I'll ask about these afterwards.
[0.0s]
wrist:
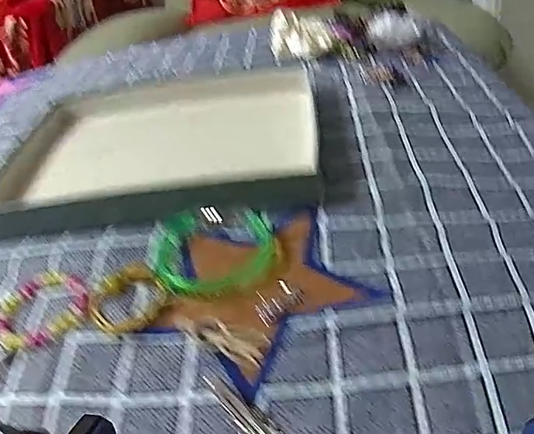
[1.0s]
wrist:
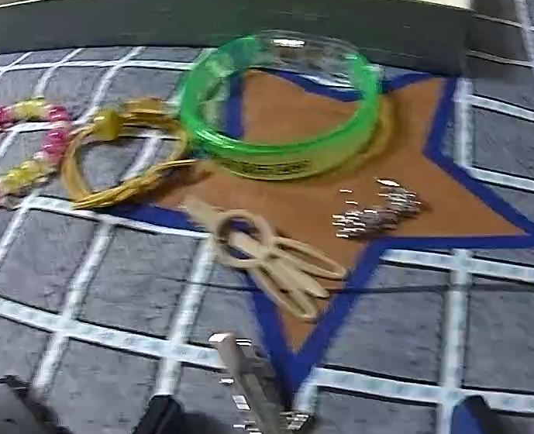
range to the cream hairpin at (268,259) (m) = 0.14
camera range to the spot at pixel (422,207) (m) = 0.15
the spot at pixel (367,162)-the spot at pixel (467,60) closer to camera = spot at pixel (367,162)
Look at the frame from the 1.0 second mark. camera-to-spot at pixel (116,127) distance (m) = 0.18
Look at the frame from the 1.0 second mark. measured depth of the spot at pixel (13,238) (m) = 0.16
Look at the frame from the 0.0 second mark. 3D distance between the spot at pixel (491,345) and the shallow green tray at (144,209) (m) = 0.25
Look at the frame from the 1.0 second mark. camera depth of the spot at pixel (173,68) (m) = 0.21
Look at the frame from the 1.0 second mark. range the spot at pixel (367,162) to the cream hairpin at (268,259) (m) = 0.05
